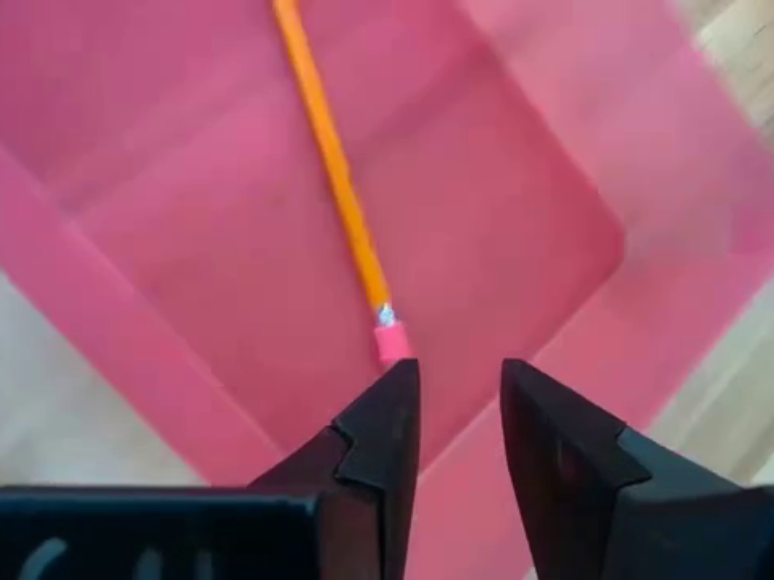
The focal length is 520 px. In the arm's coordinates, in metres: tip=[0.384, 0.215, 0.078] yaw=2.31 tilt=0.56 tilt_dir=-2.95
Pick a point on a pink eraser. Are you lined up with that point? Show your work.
Pink eraser: pixel (391, 335)
Where the gripper would land: (374, 374)
Error right in the picture ≈ 0.004 m
Error up in the picture ≈ 0.014 m
Picture right, in the arm's axes = (cos(yaw), sin(yaw)) = (cos(2.31), sin(2.31)) = (-0.674, 0.739)
Picture up, in the arm's axes = (-sin(yaw), cos(yaw)) = (-0.739, -0.674)
Move = error right × picture right + error up × picture up = 0.004 × (-0.674, 0.739) + 0.014 × (-0.739, -0.674) = (-0.013, -0.006) m
New position = tip + move = (0.384, 0.215) + (-0.013, -0.006) = (0.371, 0.209) m
Length of the move = √((-0.013)² + (-0.006)²) = 0.014 m
Lined up (within 0.02 m)? 0.014 < 0.02, so yes
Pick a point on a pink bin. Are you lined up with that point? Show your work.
Pink bin: pixel (570, 184)
Where the gripper would land: (374, 374)
Error right in the picture ≈ 0.084 m
Error up in the picture ≈ 0.080 m
Picture right, in the arm's axes = (cos(yaw), sin(yaw)) = (cos(2.31), sin(2.31)) = (-0.674, 0.739)
Picture up, in the arm's axes = (-sin(yaw), cos(yaw)) = (-0.739, -0.674)
Move = error right × picture right + error up × picture up = 0.084 × (-0.674, 0.739) + 0.080 × (-0.739, -0.674) = (-0.116, 0.008) m
New position = tip + move = (0.384, 0.215) + (-0.116, 0.008) = (0.268, 0.223) m
Length of the move = √((-0.116)² + 0.008²) = 0.116 m
Lined up (within 0.02 m)? 0.116 ≥ 0.02, so no
